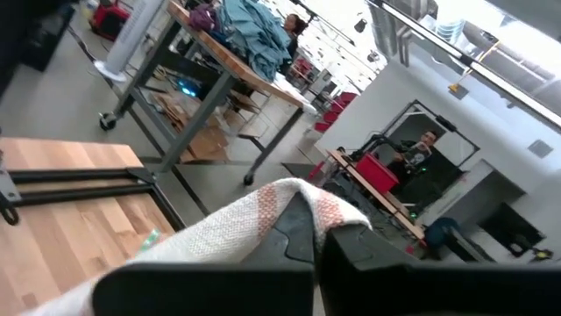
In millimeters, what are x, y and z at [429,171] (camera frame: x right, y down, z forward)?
(1856, 194, 3454)

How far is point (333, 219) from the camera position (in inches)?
3.07

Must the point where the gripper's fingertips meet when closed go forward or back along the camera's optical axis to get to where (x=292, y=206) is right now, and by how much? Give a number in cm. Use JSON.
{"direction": "back", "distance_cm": 2.2}

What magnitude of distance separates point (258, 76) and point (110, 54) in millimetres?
1794

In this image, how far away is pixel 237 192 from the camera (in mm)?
2685

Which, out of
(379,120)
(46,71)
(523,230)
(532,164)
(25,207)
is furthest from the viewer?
(379,120)

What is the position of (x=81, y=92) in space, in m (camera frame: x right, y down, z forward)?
(-1.543, -0.492, 2.180)

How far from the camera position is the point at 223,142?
212.9cm

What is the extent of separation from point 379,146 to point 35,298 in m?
3.489

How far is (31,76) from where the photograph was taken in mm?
1942

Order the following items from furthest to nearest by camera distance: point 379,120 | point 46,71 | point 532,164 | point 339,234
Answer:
point 379,120 > point 532,164 > point 46,71 > point 339,234

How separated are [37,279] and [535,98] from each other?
3.988 m

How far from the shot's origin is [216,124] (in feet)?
7.332

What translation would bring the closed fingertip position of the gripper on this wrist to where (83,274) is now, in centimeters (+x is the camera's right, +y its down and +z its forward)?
(-34.9, 18.7, 37.5)

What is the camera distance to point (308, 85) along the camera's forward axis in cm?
523.9

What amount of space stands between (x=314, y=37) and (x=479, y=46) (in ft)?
8.536

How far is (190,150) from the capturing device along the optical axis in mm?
1826

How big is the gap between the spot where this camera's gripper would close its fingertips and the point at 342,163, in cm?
306.2

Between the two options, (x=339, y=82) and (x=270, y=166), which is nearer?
(x=270, y=166)

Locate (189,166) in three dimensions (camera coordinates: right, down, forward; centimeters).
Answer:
(-78.1, 9.2, 247.3)

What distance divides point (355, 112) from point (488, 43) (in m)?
2.143

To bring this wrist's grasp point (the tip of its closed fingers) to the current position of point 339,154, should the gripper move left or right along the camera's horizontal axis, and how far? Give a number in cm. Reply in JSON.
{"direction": "right", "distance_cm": 68.0}

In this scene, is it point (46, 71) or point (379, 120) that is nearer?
point (46, 71)

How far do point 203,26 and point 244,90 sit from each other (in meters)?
1.050

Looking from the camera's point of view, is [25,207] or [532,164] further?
[532,164]

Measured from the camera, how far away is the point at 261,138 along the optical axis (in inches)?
113.61

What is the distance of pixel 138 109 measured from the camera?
2.543 m
